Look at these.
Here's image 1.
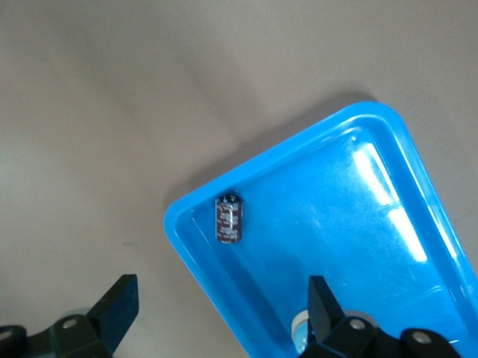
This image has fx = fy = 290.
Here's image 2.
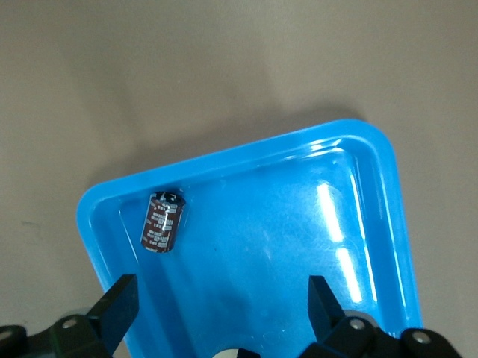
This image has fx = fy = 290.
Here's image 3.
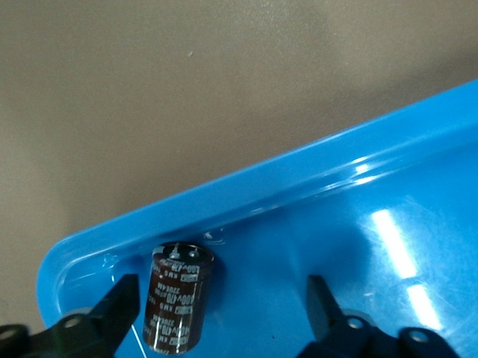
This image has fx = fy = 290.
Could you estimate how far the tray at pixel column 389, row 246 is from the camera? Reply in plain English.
5.3 inches, roughly.

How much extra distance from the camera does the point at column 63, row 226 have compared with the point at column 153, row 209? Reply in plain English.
Just about 1.9 inches.

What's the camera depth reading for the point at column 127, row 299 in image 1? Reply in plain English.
The depth is 5.4 inches.

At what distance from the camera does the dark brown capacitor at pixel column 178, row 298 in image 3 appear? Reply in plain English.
The camera is 5.1 inches from the dark brown capacitor at pixel column 178, row 298 in image 3.

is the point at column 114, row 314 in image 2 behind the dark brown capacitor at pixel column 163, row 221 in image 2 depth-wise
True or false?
False.

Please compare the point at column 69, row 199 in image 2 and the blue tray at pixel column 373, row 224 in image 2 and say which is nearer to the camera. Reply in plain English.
Should be the blue tray at pixel column 373, row 224 in image 2.

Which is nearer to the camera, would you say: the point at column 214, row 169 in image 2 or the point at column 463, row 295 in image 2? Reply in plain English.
Going with the point at column 214, row 169 in image 2.

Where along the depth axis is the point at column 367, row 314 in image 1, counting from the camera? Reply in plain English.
About 13.3 inches from the camera.

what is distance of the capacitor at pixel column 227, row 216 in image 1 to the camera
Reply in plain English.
It's 11.9 inches away.

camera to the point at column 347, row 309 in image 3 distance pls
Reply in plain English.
That's 5.6 inches.

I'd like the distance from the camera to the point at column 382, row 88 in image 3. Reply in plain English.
I'd estimate 5.0 inches.

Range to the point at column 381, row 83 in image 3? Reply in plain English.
I'd say 5.0 inches.

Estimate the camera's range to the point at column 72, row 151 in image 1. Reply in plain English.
13.6 inches or so.

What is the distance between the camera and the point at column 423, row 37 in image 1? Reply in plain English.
Maybe 10.0 inches.

